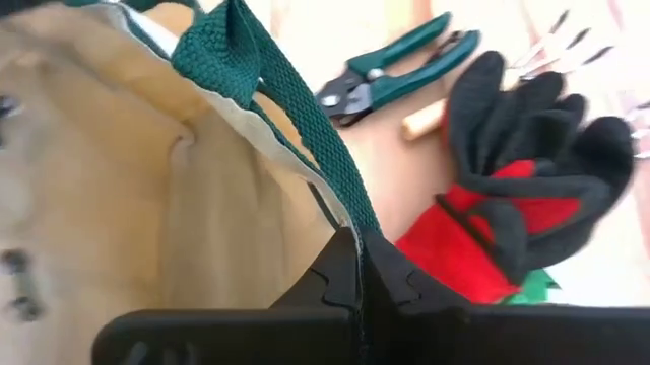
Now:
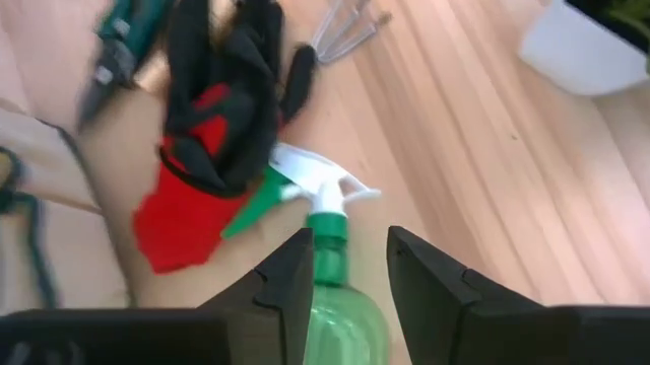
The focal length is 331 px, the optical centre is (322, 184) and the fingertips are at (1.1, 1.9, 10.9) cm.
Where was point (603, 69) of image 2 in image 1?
out of view
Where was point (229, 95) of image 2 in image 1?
[588, 180]
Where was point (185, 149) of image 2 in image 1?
[503, 216]
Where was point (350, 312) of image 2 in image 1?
out of view
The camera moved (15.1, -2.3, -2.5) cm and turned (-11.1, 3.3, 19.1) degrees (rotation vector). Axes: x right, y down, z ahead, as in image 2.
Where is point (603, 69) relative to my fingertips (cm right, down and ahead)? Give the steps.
Same point in image 1: out of view, so can't triangulate
Depth by eye ~ 18.9 cm
Right of the camera ~ 16.3 cm
Down from the camera ~ -6.7 cm
From the fingertips = (right, down, depth) - fingertips = (16.3, -6.7, 18.9) - (1.1, 1.9, 10.9) = (15.2, -8.6, 8.0) cm
Is that point where the fingertips would close? no
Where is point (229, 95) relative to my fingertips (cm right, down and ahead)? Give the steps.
Same point in image 1: (588, 180)
Lens distortion: small
With the camera's turn undone = (588, 180) rotated by (11.1, -3.3, -19.1) degrees = (543, 33)
Shift in x = 543 - 229 = 314 px
Pixels from centre = 543 - 322 = 221 px
Depth = (focal length * move right - pixels from centre * move ahead) / shift = (331 * 15.1 - 221 * (-2.5)) / 314 = (4998.1 - (-552.5)) / 314 = 5550.6 / 314 = 17.7 cm
Right of the camera = (x - centre x) * depth / focal length = (229 - 322) * 17.7 / 331 = -5.0 cm
Down from the camera = (y - centre y) * depth / focal length = (95 - 184) * 17.7 / 331 = -4.8 cm
From the fingertips = (right, down, depth) - fingertips = (-5.0, -4.8, 17.7) - (1.1, 1.9, 10.9) = (-6.1, -6.7, 6.8) cm
Is that point where the fingertips would close? no
